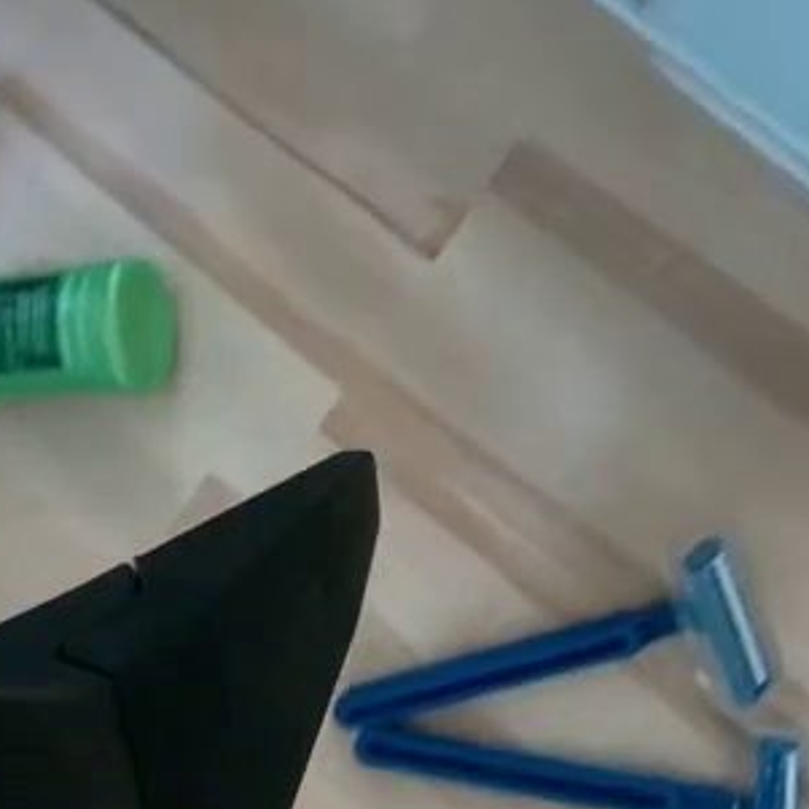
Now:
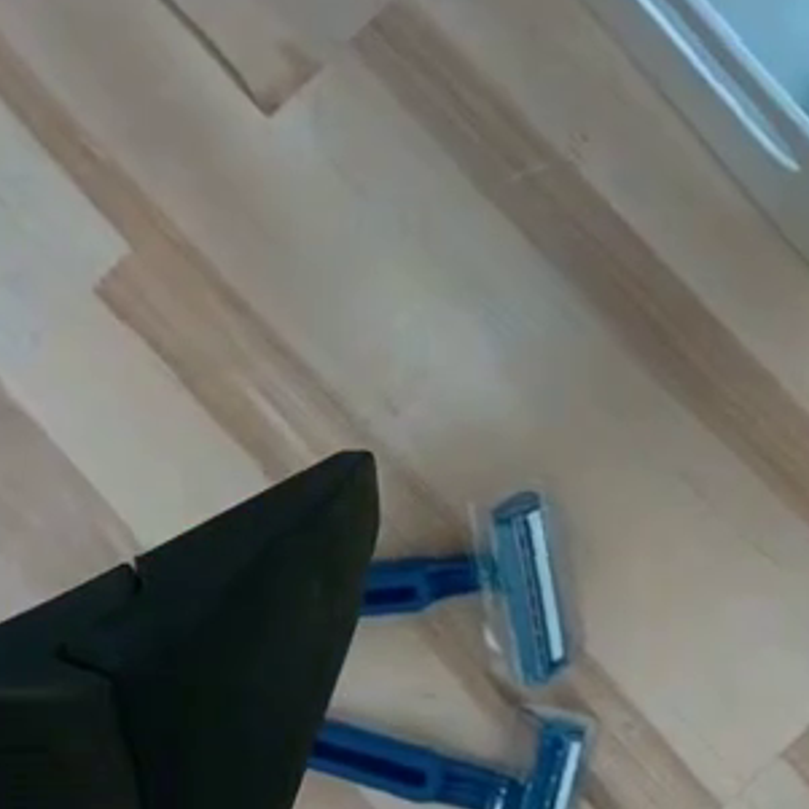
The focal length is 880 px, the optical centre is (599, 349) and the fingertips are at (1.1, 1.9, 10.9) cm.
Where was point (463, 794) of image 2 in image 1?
out of view
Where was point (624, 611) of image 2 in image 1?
out of view
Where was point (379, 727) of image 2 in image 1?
[618, 764]
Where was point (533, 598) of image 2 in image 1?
[731, 632]
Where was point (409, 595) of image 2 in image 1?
[621, 644]
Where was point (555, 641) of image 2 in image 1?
[756, 667]
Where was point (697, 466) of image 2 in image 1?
out of view
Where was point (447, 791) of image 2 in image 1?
out of view
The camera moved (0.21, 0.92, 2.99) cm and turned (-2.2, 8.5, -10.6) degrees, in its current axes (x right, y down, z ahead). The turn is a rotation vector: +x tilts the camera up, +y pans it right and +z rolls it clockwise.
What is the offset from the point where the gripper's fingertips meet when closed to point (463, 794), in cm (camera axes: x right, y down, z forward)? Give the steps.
Match in image 1: out of view, so can't triangulate
Depth by eye ≈ 19.0 cm
Right of the camera = (x - centre x) * depth / focal length = (463 - 599) * 19.0 / 880 = -2.9 cm
Down from the camera = (y - centre y) * depth / focal length = (794 - 349) * 19.0 / 880 = 9.6 cm
Offset = (right, down, depth) - fingertips = (-2.9, 9.6, 19.0) - (1.1, 1.9, 10.9) = (-4.0, 7.7, 8.1) cm
Between the fingers? no
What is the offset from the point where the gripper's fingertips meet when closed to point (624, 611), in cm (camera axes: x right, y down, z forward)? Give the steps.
Match in image 1: out of view, so can't triangulate
Depth by eye ≈ 19.7 cm
Right of the camera = (x - centre x) * depth / focal length = (624 - 599) * 19.7 / 880 = 0.6 cm
Down from the camera = (y - centre y) * depth / focal length = (611 - 349) * 19.7 / 880 = 5.9 cm
Offset = (right, down, depth) - fingertips = (0.6, 5.9, 19.7) - (1.1, 1.9, 10.9) = (-0.5, 4.0, 8.8) cm
Between the fingers? no
